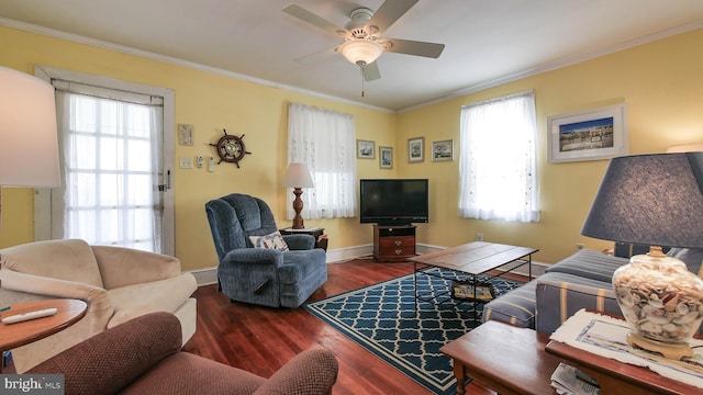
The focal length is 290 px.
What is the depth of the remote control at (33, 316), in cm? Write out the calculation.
Edge pixels: (1, 322), (57, 310)
Physical size across the line of sight ≈ 20.4 cm
Apparent size = √((57 - 1)² + (322 - 310)²) = 57 px
Distance from the camera = focal length × physical size / apparent size = 290 × 20.4 / 57 = 103.8 cm
